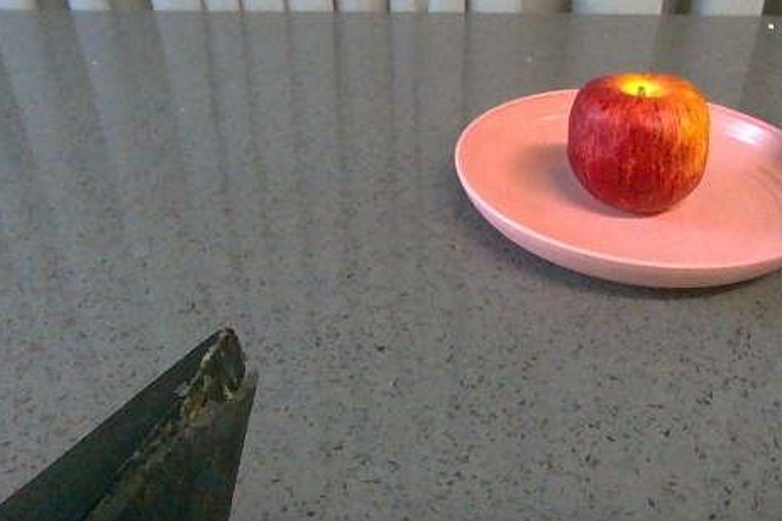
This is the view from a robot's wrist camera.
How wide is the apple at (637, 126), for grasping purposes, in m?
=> 0.067m
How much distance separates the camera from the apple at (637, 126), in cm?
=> About 31.5cm from the camera.
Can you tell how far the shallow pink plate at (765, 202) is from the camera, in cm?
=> It's roughly 35.4cm from the lens.
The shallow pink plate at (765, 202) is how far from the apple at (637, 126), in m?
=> Looks like 0.095m.
